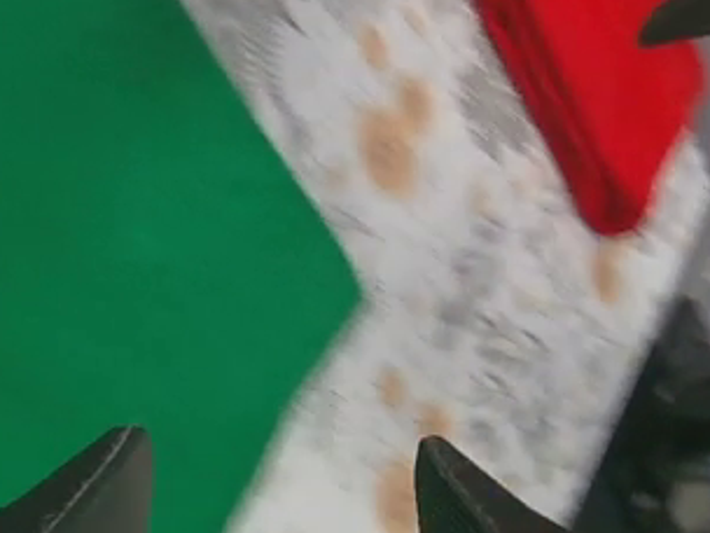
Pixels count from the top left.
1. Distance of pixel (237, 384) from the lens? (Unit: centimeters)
34.0 centimeters
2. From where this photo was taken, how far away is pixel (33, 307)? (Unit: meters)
0.282 meters
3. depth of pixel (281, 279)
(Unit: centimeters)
36.9 centimeters
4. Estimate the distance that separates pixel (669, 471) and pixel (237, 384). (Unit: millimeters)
388 millimeters
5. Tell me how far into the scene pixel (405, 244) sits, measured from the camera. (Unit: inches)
18.3 inches
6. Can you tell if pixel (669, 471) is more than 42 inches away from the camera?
no
